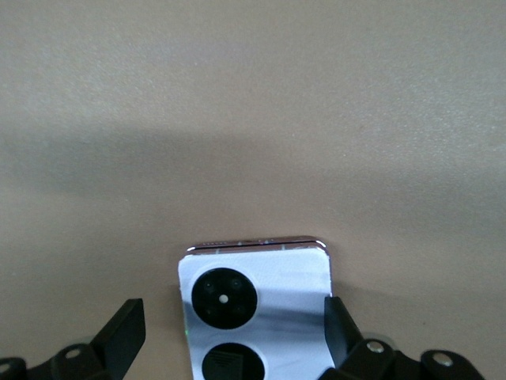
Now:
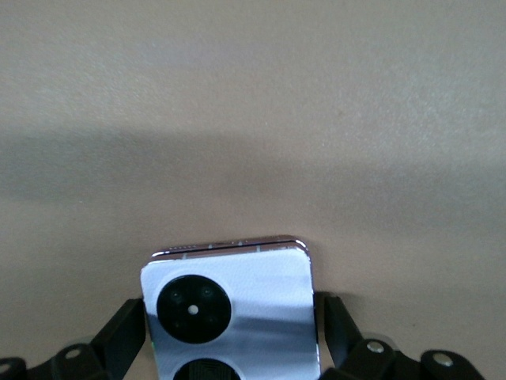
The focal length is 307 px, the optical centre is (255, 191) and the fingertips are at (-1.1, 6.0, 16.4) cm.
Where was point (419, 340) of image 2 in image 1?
[428, 339]
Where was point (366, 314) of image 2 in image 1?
[379, 311]
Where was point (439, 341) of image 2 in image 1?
[448, 340]
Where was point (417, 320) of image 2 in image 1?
[427, 319]
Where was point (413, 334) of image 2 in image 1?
[423, 332]
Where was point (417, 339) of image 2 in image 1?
[427, 337]
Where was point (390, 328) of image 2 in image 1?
[402, 326]
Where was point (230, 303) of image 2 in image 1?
[256, 294]
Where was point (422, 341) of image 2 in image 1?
[431, 339]
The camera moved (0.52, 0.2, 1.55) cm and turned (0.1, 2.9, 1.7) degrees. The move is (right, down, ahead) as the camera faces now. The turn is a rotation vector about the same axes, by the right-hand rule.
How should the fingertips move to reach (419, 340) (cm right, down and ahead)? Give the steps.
Same point in image 1: (428, 339)
Lens distortion: small
Corrected for the turn = (428, 339) rotated by (-0.1, -2.9, -1.7) degrees = (412, 331)
Shift in y = 331 − 340 = -9 px, too small to triangulate
Depth ≈ 14.6 cm
Right of the camera ≈ 7.9 cm
Down from the camera ≈ 7.2 cm
Offset = (right, down, depth) − fingertips = (7.9, 7.2, 14.6) − (-1.1, 6.0, 16.4) = (9.0, 1.2, -1.8) cm
Is that point where the fingertips would close? no
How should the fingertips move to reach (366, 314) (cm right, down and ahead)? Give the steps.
Same point in image 1: (379, 311)
Lens distortion: small
Corrected for the turn = (379, 311) rotated by (-0.1, -2.9, -1.7) degrees = (365, 306)
Shift in y = 306 − 314 = -8 px, too small to triangulate
Depth ≈ 14.4 cm
Right of the camera = (x − centre x) × depth ÷ focal length = (366 − 255) × 14.4 ÷ 307 = 5.2 cm
Down from the camera = (y − centre y) × depth ÷ focal length = (314 − 191) × 14.4 ÷ 307 = 5.8 cm
Offset = (right, down, depth) − fingertips = (5.2, 5.8, 14.4) − (-1.1, 6.0, 16.4) = (6.3, -0.2, -2.0) cm
Is that point where the fingertips would close? no
